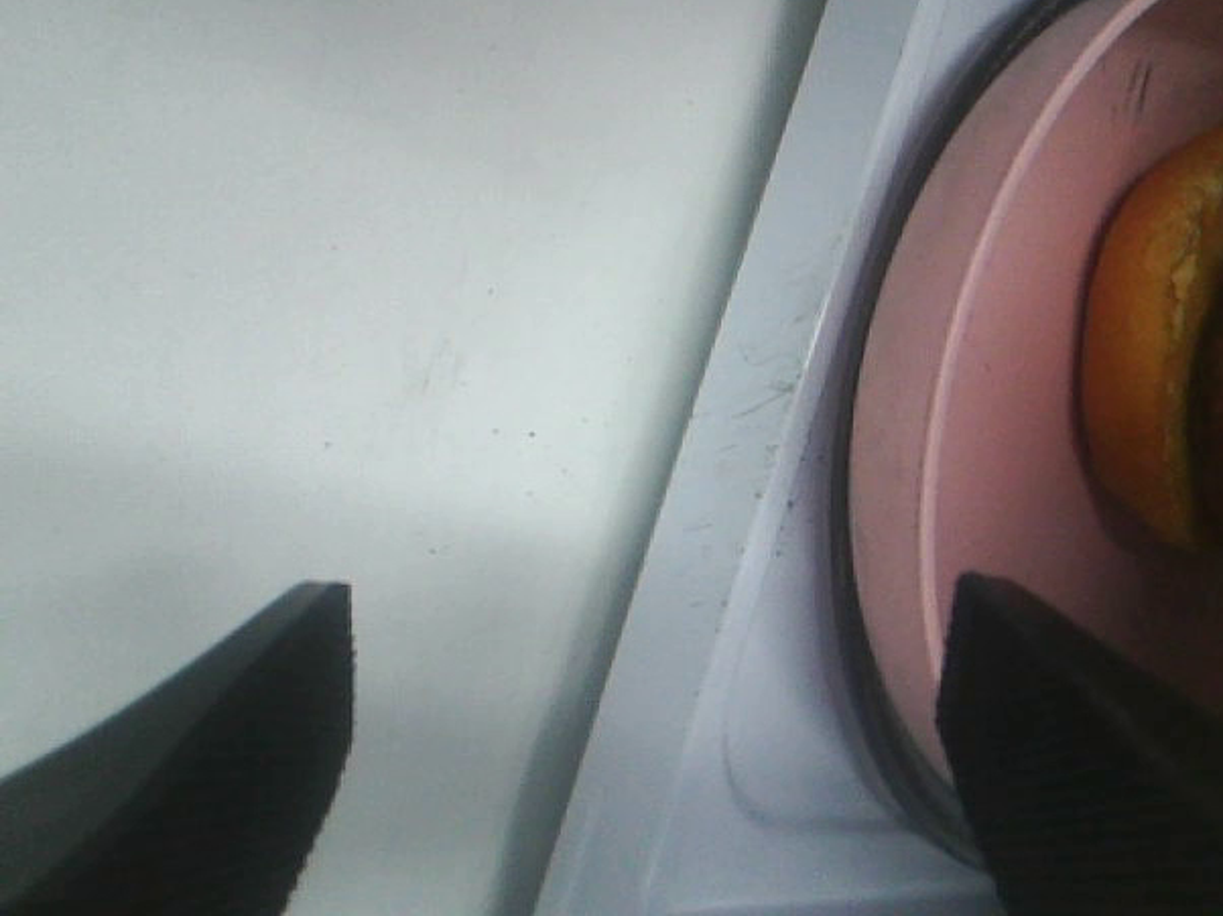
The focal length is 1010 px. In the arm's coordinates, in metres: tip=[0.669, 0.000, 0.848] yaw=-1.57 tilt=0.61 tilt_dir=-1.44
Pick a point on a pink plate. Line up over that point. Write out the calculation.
Pink plate: at (1018, 451)
Spot straight below the gripper: (349, 428)
Gap right in the image ≈ 0.137 m
Gap up in the image ≈ -0.015 m
Image right, in the arm's axes = (cos(yaw), sin(yaw)) = (cos(-1.57), sin(-1.57)) = (0.001, -1.000)
Image up, in the arm's axes = (-sin(yaw), cos(yaw)) = (1.000, 0.001)
Move = gap right × image right + gap up × image up = 0.137 × (0.001, -1.000) + (-0.015) × (1.000, 0.001) = (-0.015, -0.137) m
Goal = tip + move = (0.669, 0.000) + (-0.015, -0.137) = (0.654, -0.137) m
Distance to move = √((-0.015)² + (-0.137)²) = 0.138 m
Lined up before the move (within 0.02 m)? 0.138 ≥ 0.02, so no
